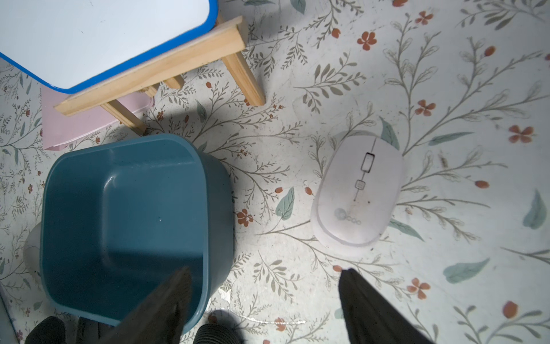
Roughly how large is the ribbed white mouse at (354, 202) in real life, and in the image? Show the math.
Actual span: about 9.8 cm
Endpoints: (336, 251), (379, 137)
Apparent span = sqrt((379 - 336)^2 + (251 - 137)^2) = 122 px
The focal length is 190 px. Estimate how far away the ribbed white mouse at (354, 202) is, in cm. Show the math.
Depth = focal length * actual span / apparent span = 190 * 9.8 / 122 = 15.3 cm
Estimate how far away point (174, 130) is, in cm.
26.1
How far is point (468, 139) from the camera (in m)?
0.155
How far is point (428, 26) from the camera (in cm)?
17.0
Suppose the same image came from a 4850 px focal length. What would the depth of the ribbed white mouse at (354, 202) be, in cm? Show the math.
Depth = focal length * actual span / apparent span = 4850 * 9.8 / 122 = 389.6 cm
